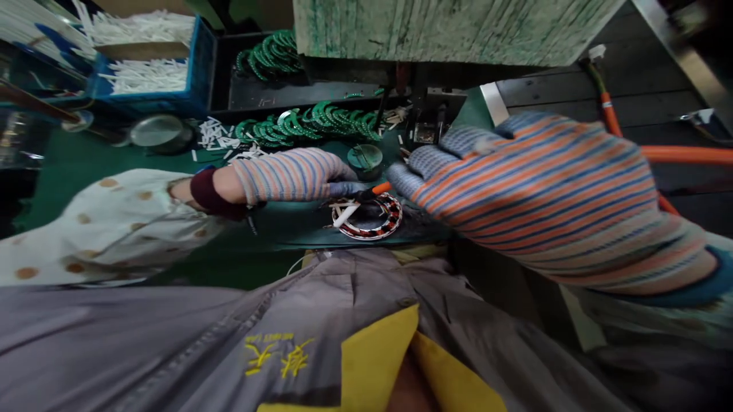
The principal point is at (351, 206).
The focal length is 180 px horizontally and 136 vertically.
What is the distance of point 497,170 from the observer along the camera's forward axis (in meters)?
0.083

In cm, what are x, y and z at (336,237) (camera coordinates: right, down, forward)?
(-2.9, 8.1, 35.6)

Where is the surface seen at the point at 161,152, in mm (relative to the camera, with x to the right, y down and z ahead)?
(-412, -154, 394)

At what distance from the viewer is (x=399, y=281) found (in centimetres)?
26.0

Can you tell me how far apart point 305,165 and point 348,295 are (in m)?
0.198

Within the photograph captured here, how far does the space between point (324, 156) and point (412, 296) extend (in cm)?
23.6

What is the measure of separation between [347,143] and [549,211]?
15.62 inches

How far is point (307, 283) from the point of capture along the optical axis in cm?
23.1

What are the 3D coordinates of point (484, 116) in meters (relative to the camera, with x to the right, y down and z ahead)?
(0.286, -0.254, 0.387)

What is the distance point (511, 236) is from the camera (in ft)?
0.295

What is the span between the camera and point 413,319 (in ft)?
0.539

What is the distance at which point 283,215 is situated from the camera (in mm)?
366

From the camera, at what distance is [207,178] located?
0.143 m

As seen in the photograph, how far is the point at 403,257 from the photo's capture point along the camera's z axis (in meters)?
0.443

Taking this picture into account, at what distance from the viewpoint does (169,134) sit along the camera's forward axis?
0.372 meters
